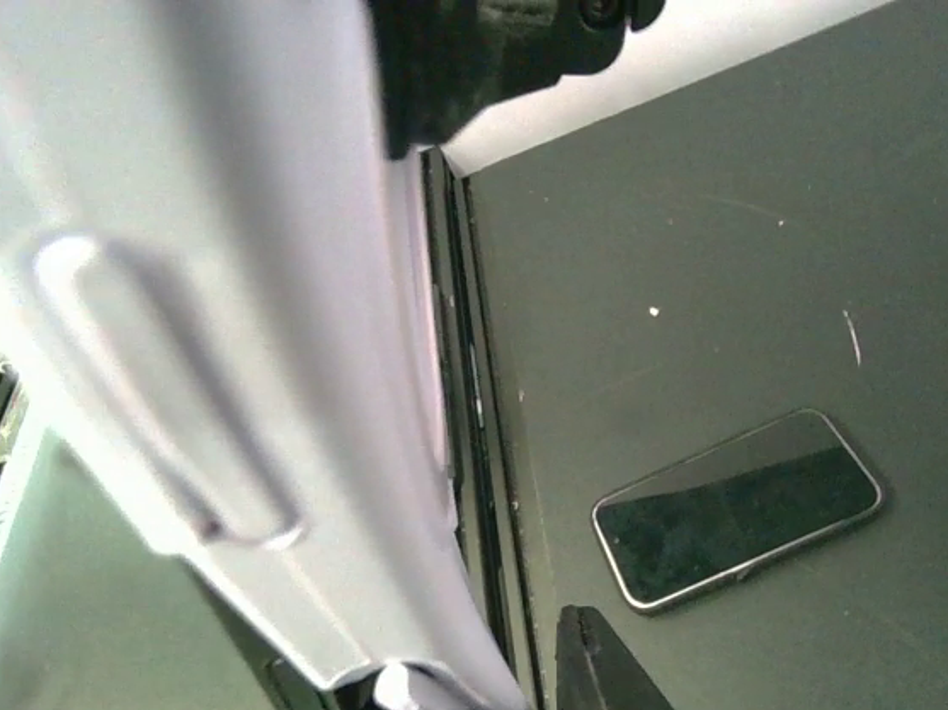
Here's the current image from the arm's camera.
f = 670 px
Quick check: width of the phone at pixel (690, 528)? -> 7 cm
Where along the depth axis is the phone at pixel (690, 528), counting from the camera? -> 38 cm
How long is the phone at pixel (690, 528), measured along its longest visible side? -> 15 cm
